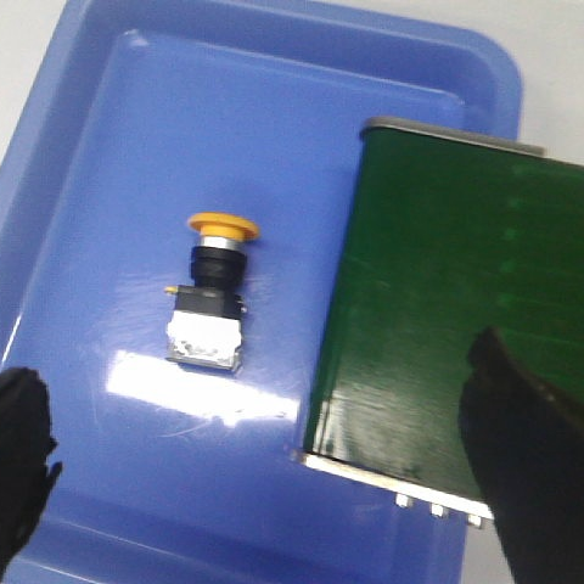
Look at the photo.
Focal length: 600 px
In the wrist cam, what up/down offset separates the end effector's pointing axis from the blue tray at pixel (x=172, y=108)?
Up 3.6 cm.

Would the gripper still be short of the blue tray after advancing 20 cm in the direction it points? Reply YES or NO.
YES.

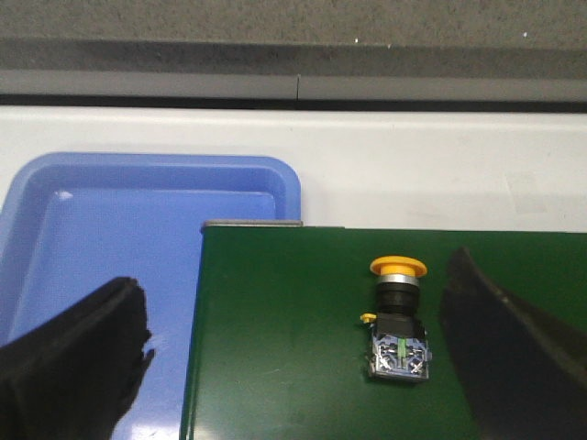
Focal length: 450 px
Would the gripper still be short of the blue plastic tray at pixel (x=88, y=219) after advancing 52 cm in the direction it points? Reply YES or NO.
NO.

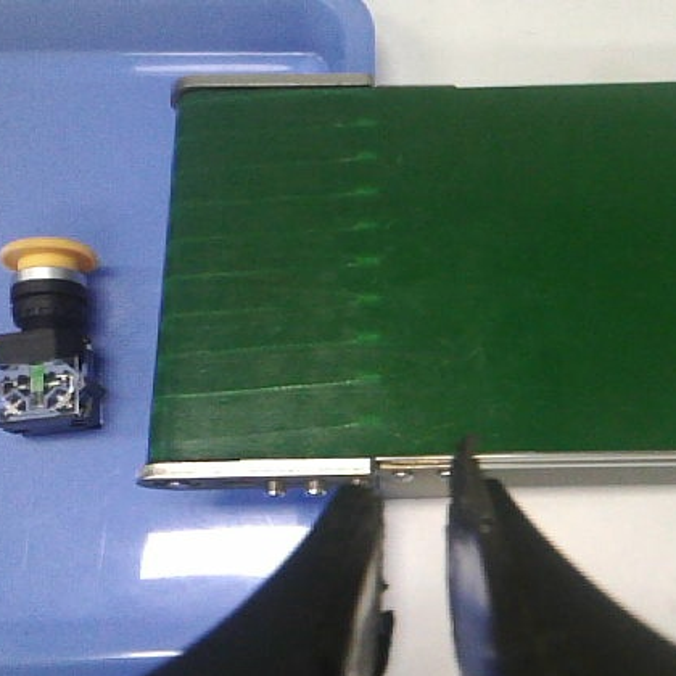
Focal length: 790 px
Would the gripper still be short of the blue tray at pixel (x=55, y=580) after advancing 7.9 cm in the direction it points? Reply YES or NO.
YES.

